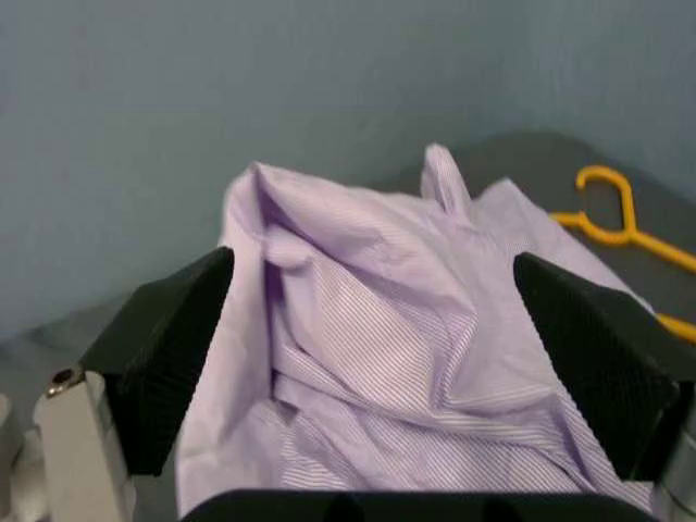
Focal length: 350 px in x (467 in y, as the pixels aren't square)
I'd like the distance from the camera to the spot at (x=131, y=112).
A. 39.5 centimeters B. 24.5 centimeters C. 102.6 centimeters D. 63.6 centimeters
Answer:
A
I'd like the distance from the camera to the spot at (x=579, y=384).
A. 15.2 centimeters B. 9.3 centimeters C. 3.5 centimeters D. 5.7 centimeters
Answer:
B
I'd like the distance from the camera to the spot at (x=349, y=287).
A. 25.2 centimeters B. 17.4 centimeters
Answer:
A
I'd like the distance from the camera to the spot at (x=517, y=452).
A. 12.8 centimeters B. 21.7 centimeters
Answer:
B
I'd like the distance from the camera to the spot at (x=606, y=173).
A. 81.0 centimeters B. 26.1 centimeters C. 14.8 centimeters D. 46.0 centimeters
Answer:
D
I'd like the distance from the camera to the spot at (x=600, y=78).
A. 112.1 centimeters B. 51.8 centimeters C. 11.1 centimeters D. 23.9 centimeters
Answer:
B
